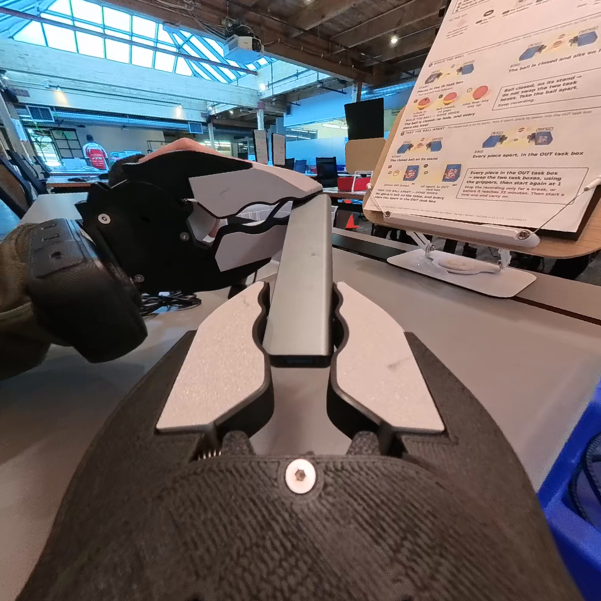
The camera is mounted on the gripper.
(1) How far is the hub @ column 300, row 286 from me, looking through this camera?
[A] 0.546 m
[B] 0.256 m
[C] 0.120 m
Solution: [C]
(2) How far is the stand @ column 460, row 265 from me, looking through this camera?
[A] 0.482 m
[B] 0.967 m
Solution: [A]
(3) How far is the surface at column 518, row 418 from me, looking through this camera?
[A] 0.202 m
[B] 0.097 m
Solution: [A]
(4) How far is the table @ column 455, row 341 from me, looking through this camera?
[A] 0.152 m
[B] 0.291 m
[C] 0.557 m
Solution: [B]
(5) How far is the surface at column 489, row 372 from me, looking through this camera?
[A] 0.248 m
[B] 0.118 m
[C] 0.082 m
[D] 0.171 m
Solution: [A]
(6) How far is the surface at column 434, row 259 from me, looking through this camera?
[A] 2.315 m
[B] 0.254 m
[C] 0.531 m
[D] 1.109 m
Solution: [C]
